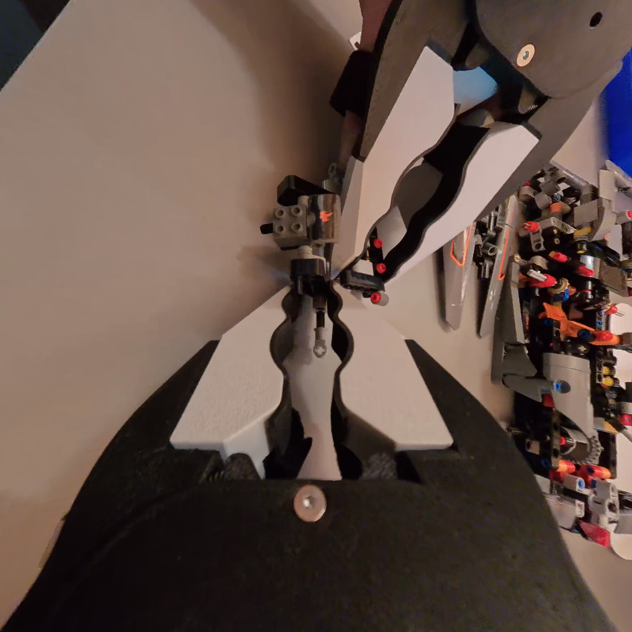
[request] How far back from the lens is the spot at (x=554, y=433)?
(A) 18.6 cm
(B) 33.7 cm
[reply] A
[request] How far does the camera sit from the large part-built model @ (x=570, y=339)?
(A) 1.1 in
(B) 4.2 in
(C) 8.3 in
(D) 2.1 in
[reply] C
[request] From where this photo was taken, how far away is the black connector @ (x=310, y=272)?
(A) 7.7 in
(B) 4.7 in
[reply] B
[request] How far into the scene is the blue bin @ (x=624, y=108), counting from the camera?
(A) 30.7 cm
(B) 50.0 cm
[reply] A
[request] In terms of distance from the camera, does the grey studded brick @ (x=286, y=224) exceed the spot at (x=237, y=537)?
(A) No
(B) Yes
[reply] B
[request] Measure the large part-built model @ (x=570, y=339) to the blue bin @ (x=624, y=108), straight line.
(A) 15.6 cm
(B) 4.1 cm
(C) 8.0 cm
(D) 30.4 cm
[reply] D
